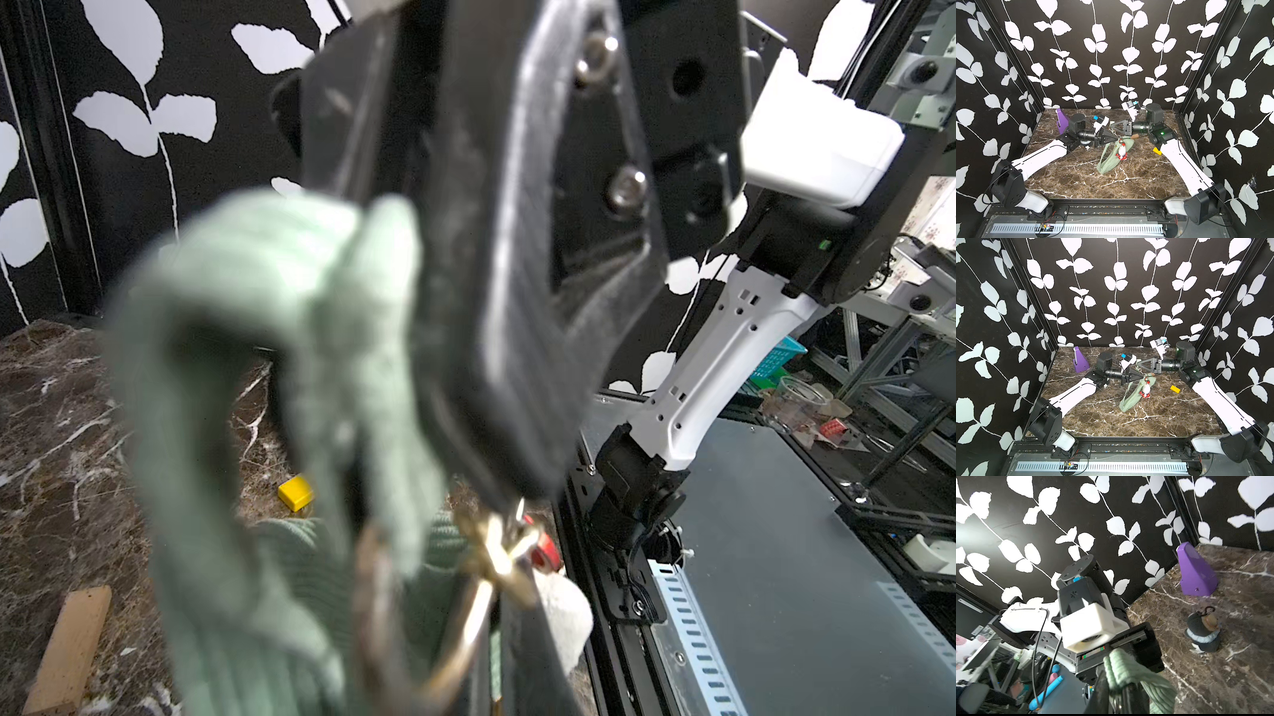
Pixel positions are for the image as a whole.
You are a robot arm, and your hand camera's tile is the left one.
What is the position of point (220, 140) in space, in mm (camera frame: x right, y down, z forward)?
(-342, -273, 544)

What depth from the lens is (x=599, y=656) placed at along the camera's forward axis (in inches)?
15.63

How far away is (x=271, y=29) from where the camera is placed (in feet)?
1.595

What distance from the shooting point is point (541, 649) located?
69 millimetres

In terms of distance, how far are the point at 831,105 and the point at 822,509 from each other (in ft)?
2.270

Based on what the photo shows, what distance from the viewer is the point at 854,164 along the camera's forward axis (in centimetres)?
23.1

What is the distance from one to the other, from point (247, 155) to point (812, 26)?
769 mm

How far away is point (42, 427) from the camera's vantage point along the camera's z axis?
1.465ft

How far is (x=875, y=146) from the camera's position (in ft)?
0.753

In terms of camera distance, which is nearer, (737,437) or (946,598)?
(946,598)

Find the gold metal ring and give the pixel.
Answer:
(478,613)

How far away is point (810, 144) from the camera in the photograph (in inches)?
8.34

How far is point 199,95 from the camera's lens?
51.8 centimetres

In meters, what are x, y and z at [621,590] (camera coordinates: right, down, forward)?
(0.159, 0.239, 0.441)

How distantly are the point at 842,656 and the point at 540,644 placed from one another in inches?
24.48

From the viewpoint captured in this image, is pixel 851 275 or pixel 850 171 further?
pixel 851 275

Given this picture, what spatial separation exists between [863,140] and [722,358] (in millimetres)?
174

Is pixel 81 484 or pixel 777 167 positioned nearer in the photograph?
pixel 777 167
